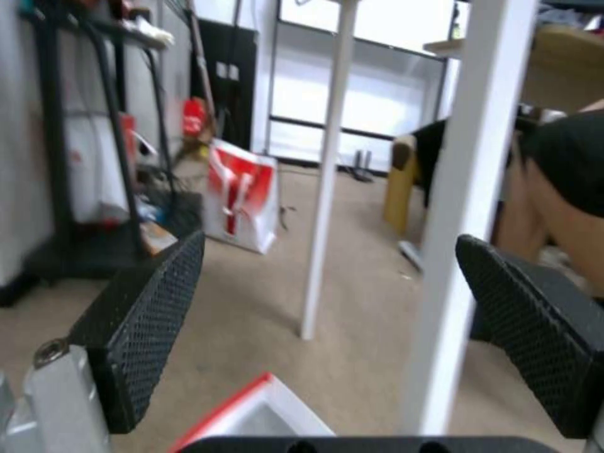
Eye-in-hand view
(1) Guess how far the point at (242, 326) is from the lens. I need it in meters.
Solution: That's 0.904 m.
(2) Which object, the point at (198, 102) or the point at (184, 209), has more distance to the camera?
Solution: Probably the point at (198, 102).
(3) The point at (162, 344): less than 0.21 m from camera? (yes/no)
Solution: Yes.
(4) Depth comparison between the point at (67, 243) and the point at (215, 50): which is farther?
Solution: The point at (215, 50), I'd say.
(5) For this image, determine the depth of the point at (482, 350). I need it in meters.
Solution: I'd estimate 0.995 m.
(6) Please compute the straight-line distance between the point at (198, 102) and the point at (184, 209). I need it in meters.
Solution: My estimate is 1.288 m.
